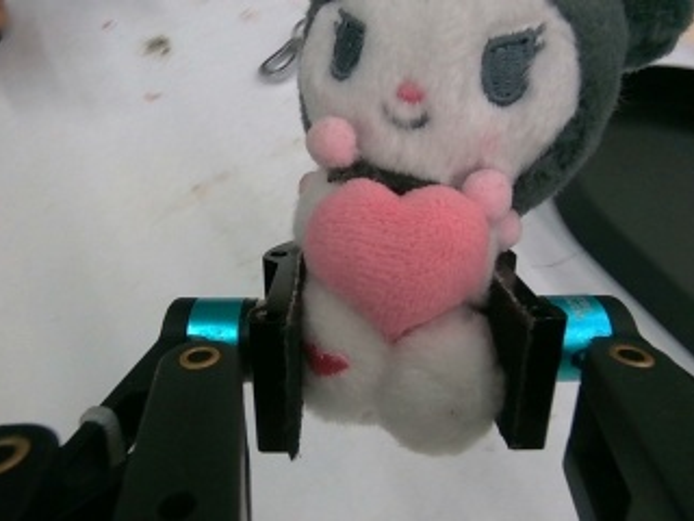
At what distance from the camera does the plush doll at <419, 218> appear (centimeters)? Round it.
About 8 centimeters from the camera.

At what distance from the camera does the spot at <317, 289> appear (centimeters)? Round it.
About 9 centimeters from the camera.

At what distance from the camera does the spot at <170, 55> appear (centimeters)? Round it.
About 34 centimeters from the camera.

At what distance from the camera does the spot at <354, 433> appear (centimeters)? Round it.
About 21 centimeters from the camera.

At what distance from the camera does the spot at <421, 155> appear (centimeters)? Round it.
About 8 centimeters from the camera.

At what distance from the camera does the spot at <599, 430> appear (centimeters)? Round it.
About 7 centimeters from the camera.

